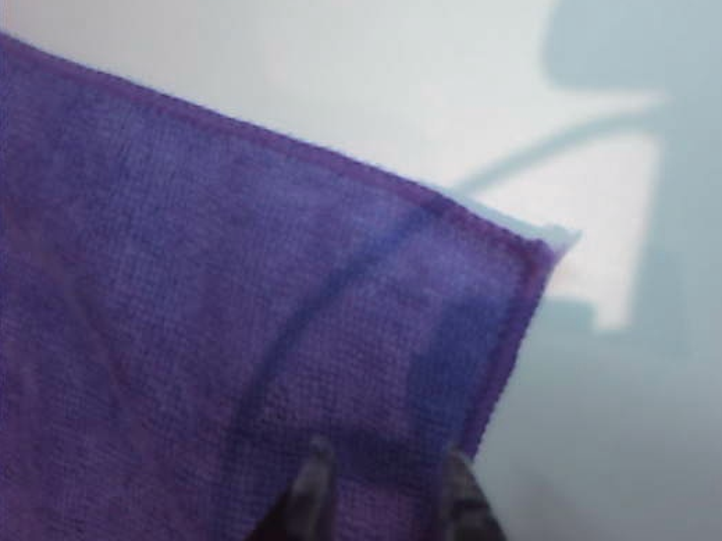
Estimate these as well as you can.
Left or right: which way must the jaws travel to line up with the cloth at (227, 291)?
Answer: Left
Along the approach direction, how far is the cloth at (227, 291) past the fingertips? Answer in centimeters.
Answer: 4.6cm
